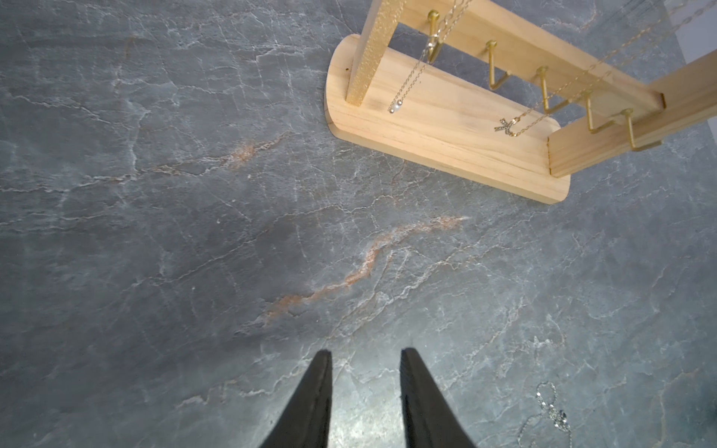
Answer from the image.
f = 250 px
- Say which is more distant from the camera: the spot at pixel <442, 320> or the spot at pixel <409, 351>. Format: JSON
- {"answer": "spot at pixel <442, 320>"}
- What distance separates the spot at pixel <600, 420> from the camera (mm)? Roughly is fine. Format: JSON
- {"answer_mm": 220}
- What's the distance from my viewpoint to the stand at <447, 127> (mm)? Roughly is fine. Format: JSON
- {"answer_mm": 222}
